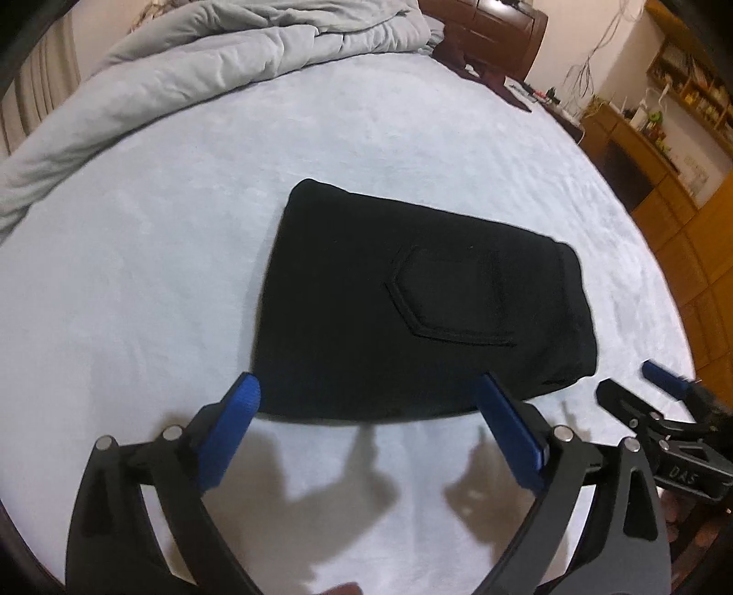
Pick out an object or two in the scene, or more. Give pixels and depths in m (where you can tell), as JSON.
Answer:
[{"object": "black pants", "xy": [412, 310], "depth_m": 0.212}, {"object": "pale bed sheet", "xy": [137, 284], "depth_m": 0.199}, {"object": "crumpled grey duvet", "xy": [207, 60]}]

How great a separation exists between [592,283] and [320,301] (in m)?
0.419

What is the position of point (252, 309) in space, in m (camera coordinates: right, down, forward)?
(-0.098, 0.006, 0.221)

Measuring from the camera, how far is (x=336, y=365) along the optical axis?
185 millimetres

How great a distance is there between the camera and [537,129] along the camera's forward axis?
0.655 metres

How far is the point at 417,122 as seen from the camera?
0.454 meters

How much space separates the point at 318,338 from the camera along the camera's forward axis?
190mm

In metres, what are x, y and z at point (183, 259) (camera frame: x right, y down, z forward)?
(-0.177, -0.040, 0.224)

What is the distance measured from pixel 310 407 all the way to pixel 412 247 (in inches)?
6.01

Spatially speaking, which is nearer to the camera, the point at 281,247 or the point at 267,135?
the point at 281,247

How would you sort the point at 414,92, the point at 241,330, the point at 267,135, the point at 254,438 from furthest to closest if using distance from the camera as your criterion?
the point at 414,92 > the point at 267,135 > the point at 241,330 > the point at 254,438

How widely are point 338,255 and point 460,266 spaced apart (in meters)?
0.106

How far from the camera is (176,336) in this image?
19.1 centimetres

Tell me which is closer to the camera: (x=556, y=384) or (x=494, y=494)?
(x=494, y=494)

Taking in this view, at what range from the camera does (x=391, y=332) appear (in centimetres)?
20.2

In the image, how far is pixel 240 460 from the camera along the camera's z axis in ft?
0.532

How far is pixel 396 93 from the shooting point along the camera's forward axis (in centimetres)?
51.2

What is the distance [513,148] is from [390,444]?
0.629m
